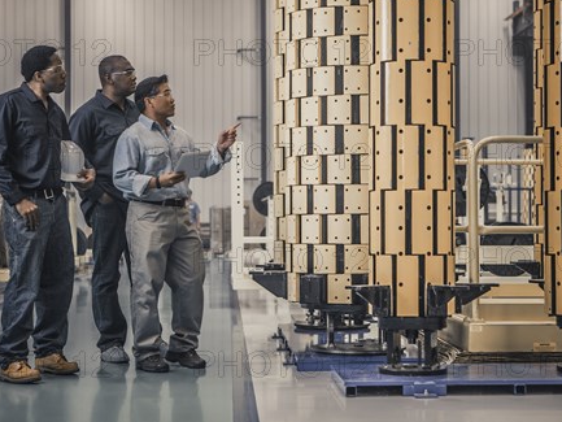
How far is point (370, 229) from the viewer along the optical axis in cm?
535

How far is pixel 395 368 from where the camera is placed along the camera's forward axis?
5312 millimetres

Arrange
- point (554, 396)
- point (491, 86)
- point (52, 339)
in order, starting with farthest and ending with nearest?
point (491, 86), point (52, 339), point (554, 396)

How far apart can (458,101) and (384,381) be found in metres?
18.3

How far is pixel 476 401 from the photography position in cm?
486

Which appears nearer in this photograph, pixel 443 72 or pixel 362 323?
pixel 443 72

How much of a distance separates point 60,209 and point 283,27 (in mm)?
3492

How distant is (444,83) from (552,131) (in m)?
0.75

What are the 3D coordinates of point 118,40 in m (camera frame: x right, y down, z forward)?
(-4.13, -4.33, 22.74)

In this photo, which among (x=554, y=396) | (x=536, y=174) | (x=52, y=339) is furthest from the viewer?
(x=536, y=174)

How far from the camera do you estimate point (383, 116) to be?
203 inches

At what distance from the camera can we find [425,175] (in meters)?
5.12

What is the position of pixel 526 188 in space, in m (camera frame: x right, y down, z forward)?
(3.46, -0.31, 12.39)

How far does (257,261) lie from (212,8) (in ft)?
33.7

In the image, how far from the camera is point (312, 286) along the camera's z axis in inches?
248

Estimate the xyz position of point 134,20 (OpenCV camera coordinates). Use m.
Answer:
(-3.72, -4.84, 22.64)

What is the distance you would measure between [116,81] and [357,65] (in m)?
1.75

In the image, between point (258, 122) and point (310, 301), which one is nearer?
point (310, 301)

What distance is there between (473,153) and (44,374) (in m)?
3.18

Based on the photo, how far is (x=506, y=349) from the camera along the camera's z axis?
599 centimetres

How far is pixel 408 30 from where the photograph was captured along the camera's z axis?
5088 mm

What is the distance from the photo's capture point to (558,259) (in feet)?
17.3
